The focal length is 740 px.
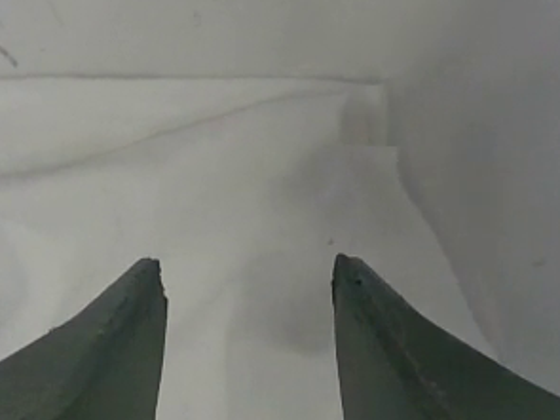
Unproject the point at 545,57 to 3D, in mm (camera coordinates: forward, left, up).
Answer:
(162, -58, 33)

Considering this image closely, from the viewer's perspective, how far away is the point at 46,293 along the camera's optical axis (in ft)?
0.875

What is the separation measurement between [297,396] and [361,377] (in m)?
0.109

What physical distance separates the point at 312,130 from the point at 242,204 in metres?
0.033

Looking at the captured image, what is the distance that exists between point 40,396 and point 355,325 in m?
0.053

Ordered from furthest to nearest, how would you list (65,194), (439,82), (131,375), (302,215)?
(65,194), (302,215), (439,82), (131,375)

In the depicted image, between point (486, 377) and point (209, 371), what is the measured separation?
0.506 feet

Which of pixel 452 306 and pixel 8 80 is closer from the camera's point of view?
pixel 452 306

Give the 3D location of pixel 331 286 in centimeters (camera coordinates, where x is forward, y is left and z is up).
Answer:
(20.3, -1.4, -2.1)

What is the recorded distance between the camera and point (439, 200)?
0.182m

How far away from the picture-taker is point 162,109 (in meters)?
0.220

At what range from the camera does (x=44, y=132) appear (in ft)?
0.817

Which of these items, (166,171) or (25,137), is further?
(25,137)

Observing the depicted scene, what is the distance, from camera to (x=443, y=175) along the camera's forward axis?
0.180 meters

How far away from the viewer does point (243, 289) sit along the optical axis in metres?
0.219

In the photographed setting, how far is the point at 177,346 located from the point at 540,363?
112mm

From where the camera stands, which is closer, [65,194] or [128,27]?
[128,27]

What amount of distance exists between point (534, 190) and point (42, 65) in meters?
0.163

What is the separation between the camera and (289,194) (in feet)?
0.667

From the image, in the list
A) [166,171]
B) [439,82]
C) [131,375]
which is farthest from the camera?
[166,171]

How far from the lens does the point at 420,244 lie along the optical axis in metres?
0.187

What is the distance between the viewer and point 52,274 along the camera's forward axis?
26.3 cm

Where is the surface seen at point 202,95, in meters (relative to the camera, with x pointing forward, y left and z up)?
(0.212, 0.023, 0.033)
